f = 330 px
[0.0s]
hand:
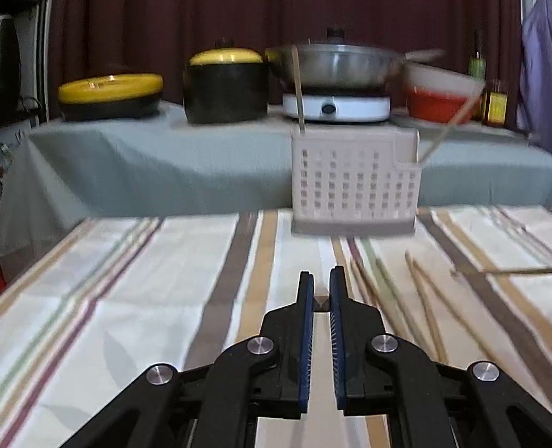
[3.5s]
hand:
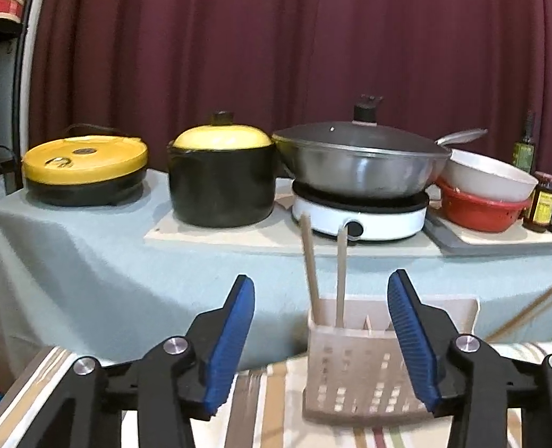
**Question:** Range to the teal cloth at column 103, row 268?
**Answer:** 47.3 cm

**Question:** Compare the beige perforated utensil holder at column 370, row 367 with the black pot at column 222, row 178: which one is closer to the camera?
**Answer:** the beige perforated utensil holder

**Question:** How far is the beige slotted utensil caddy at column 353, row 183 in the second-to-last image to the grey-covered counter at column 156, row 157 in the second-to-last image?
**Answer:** 39.2 cm

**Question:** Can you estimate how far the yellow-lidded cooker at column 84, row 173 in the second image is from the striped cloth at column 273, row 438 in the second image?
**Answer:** 52.3 cm

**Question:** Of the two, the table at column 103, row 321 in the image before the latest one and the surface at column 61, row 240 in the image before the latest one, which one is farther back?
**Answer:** the surface at column 61, row 240 in the image before the latest one

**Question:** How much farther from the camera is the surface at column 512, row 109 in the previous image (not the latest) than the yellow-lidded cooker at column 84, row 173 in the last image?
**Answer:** 31.3 cm

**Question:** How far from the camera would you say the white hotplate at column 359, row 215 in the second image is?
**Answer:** 48.7 cm

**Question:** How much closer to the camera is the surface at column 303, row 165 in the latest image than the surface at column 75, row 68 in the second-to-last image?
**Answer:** 42.7 cm

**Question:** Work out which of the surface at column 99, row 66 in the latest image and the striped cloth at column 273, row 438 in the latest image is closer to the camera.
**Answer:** the striped cloth at column 273, row 438 in the latest image

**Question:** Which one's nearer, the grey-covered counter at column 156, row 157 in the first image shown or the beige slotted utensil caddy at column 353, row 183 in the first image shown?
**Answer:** the beige slotted utensil caddy

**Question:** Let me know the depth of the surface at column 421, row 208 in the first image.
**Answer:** 55.1 cm

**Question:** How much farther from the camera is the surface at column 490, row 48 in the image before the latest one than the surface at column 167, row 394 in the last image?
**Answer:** 70.6 cm

